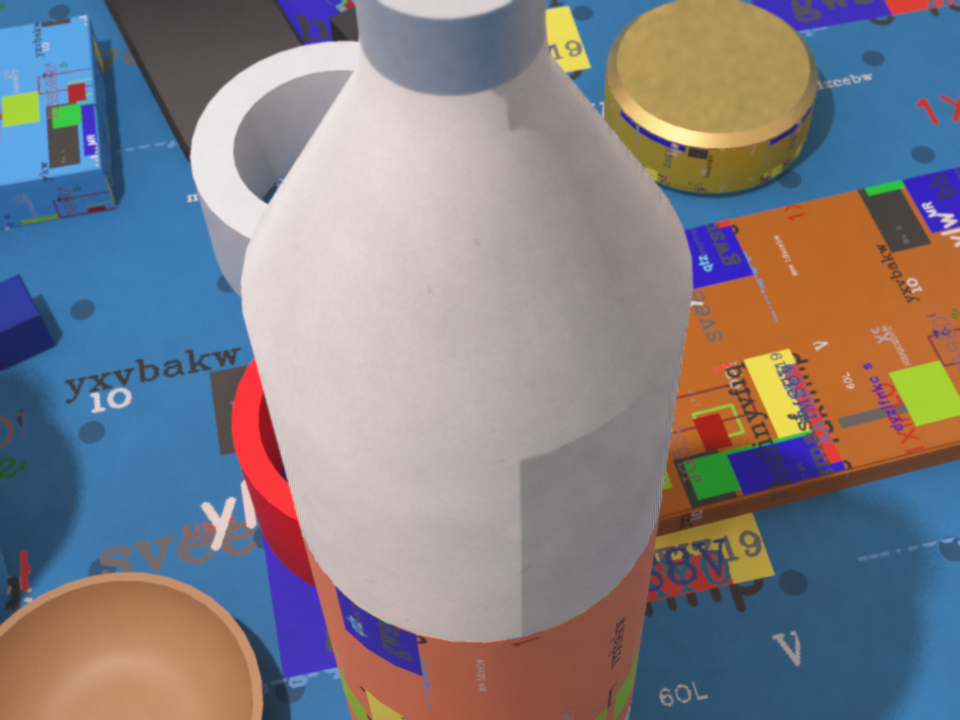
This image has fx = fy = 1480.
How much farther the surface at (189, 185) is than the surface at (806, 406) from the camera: 8.4 cm.
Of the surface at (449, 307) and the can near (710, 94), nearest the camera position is the surface at (449, 307).
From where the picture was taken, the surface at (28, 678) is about 48.1 cm away.
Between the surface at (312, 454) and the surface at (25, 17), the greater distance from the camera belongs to the surface at (25, 17).
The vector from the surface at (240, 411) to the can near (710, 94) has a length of 23.0 cm.
